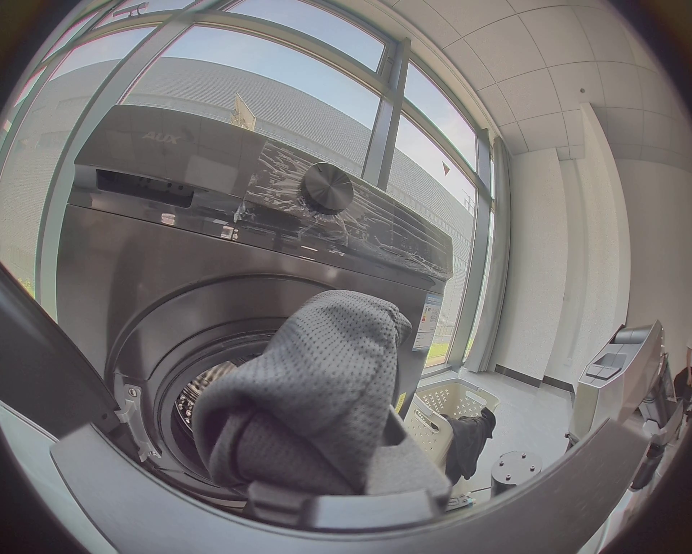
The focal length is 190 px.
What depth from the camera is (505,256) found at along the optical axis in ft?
5.527

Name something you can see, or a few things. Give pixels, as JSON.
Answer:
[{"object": "bunched cloth", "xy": [324, 388]}]

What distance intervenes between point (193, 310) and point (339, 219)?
189mm

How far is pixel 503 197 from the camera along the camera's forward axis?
5.605 ft

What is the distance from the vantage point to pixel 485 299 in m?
1.732

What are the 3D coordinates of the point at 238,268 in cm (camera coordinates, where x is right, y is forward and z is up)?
(-10.9, 17.2, 0.9)

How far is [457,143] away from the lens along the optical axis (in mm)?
1487

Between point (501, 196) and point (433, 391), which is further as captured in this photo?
point (501, 196)

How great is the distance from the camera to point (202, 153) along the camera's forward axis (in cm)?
13.3

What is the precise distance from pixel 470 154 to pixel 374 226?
237.4cm

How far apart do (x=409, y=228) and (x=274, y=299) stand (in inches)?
9.03

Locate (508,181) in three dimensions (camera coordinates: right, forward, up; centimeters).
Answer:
(208.3, 175.5, 123.6)

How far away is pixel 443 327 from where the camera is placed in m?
1.647

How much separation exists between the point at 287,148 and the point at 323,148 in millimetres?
872

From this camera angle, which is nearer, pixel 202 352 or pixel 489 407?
pixel 202 352

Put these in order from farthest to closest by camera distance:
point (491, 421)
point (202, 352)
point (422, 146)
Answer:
point (422, 146), point (491, 421), point (202, 352)

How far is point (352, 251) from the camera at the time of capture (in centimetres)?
23.3

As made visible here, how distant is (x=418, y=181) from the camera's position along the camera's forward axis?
4.044ft
